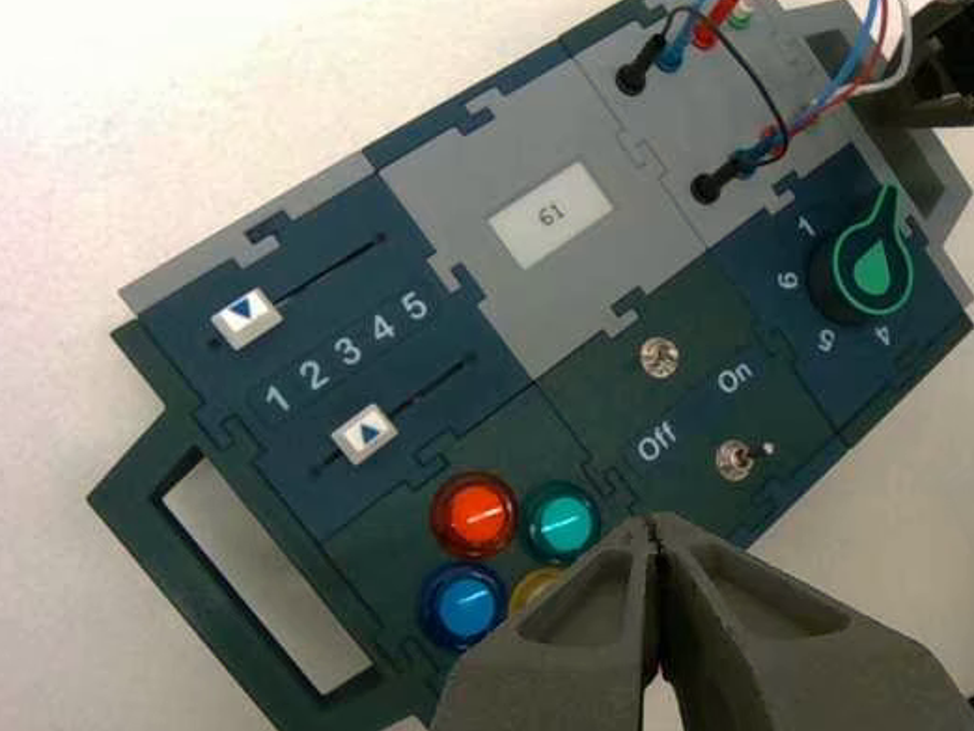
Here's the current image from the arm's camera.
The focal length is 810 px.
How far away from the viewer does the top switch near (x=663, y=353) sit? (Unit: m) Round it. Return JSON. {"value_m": 0.34}
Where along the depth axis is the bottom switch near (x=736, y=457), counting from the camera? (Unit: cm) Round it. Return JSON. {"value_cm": 34}
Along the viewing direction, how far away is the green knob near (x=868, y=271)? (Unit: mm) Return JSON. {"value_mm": 351}
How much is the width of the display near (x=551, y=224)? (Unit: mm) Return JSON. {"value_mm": 25}
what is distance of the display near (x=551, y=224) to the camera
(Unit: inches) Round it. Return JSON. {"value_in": 13}
